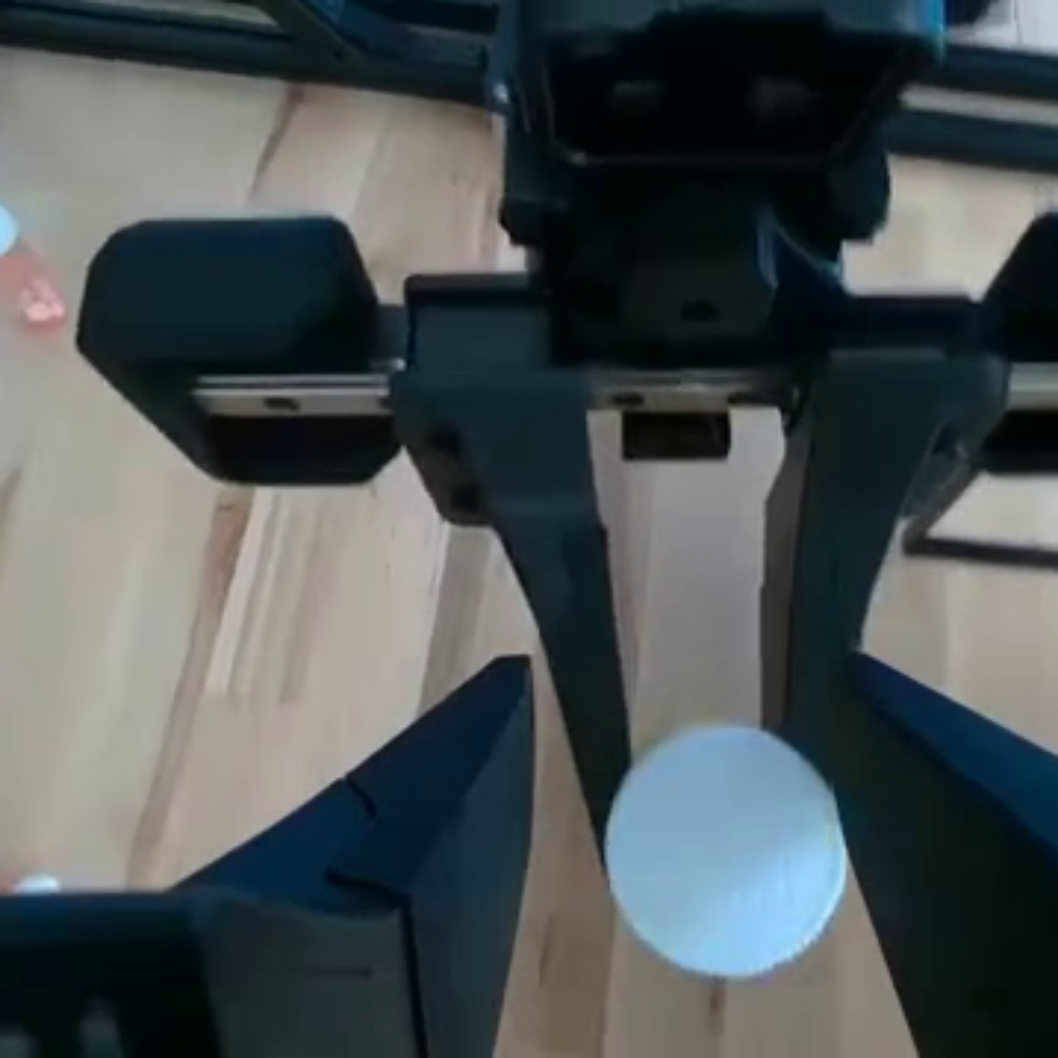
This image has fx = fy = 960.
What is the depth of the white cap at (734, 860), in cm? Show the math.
True size ~ 2.7 cm
Endpoints: (638, 764), (813, 939)
Size in the image = sqrt((813 - 638)**2 + (939 - 764)**2) = 247 px
Distance = focal length * true size / size in the image = 960 * 2.7 / 247 = 10.5 cm
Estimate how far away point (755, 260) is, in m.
0.151
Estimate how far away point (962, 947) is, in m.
0.074
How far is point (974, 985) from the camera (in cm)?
7.3
